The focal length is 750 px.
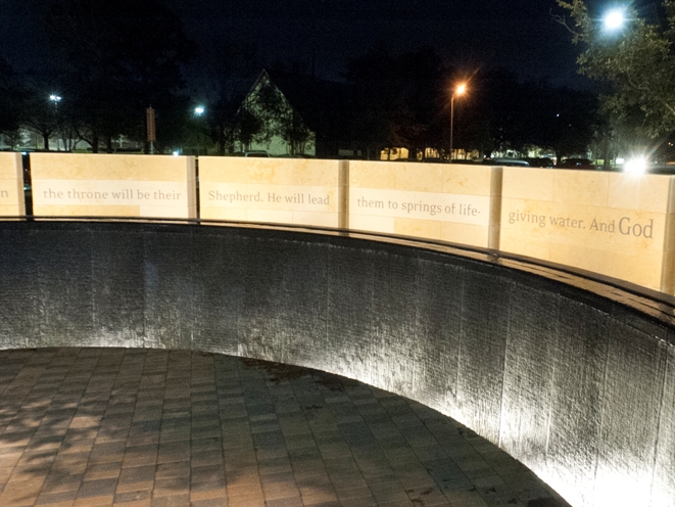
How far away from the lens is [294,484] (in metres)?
6.17

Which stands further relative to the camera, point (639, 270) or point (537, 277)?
point (639, 270)

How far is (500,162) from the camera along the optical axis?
57.9m

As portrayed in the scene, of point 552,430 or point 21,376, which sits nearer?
point 552,430

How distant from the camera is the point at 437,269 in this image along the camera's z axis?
24.6ft

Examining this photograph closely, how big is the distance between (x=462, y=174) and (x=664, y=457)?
5.83 meters

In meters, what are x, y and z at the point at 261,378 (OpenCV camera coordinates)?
(-0.90, 1.51, 9.04)

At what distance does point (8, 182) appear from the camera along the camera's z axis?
12.2 m

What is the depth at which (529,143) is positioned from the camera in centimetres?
7197

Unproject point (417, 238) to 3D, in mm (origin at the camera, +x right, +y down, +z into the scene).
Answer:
(922, -169, 8638)

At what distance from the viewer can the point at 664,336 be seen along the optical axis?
426cm

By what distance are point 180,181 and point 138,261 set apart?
2310mm

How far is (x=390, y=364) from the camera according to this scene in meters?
8.30

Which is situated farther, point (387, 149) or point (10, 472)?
point (387, 149)

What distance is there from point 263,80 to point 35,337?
49552 millimetres

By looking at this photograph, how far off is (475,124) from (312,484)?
56418mm

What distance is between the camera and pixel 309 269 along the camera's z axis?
907cm

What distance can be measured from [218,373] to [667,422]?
6164 mm

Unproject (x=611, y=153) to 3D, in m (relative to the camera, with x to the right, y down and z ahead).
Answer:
(27.59, -10.05, 74.54)

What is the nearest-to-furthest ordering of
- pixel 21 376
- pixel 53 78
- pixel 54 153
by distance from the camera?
pixel 21 376 → pixel 54 153 → pixel 53 78

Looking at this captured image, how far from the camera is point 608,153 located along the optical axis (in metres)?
65.5

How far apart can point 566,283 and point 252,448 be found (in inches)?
127

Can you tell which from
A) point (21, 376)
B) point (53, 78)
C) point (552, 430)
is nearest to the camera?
point (552, 430)
